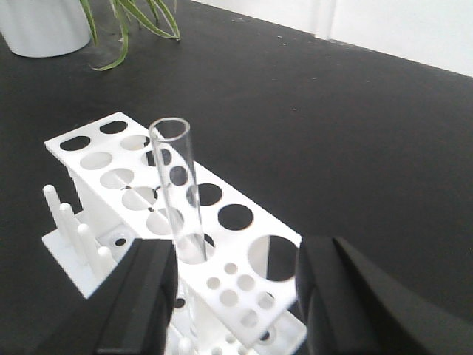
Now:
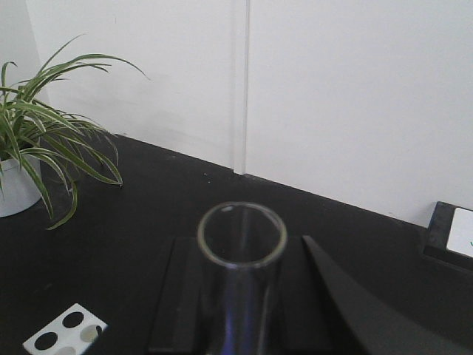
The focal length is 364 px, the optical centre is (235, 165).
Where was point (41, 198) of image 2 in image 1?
[88, 43]
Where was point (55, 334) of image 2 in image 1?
[89, 138]
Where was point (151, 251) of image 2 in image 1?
[212, 102]
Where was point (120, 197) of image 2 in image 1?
[177, 50]
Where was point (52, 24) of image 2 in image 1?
out of view
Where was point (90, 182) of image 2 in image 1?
[143, 35]
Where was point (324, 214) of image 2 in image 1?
[437, 84]
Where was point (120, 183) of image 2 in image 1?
[177, 38]
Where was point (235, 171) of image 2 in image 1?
[317, 36]
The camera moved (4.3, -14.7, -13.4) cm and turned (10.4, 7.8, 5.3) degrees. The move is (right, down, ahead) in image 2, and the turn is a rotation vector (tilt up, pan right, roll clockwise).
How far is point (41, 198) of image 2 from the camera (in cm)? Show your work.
Match in image 1: (88, 43)
Lens distortion: small
Corrected for the turn = (88, 43) rotated by (-10.4, -7.8, -5.3) degrees = (26, 124)
Disparity in y = 124 − 198 = -74 px
Pixels from centre = 124 − 165 = -41 px
Depth = (focal length × move down − pixels from centre × move ahead) ÷ disparity = (364 × (-14.7) − (-41) × (-13.4)) ÷ (-74) = (-5350.8 − 549.4) ÷ (-74) = -5900.2 ÷ (-74) = 79.7 cm
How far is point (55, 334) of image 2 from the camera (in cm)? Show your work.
Match in image 1: (89, 138)
Lens distortion: small
Corrected for the turn = (89, 138) rotated by (-10.4, -7.8, -5.3) degrees = (28, 222)
Disparity in y = 222 − 334 = -112 px
Pixels from centre = 222 − 165 = 57 px
Depth = (focal length × move down − pixels from centre × move ahead) ÷ disparity = (364 × (-14.7) − 57 × (-13.4)) ÷ (-112) = (-5350.8 − (-763.8)) ÷ (-112) = -4587 ÷ (-112) = 41.0 cm
